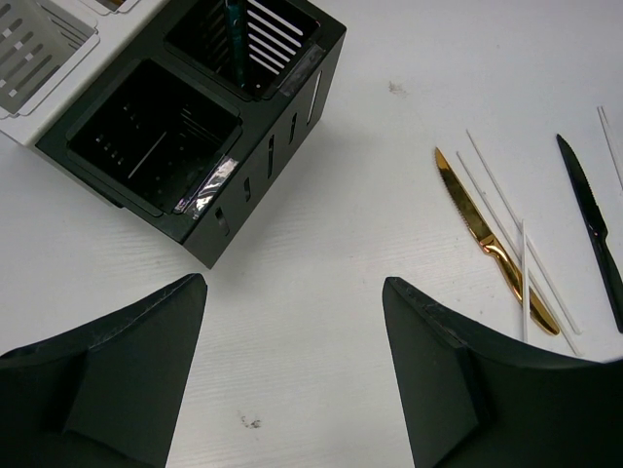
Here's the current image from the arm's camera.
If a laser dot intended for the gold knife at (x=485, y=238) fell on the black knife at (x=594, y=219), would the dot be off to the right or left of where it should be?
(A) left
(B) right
B
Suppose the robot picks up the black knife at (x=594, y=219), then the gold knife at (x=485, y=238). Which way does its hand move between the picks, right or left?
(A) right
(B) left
B
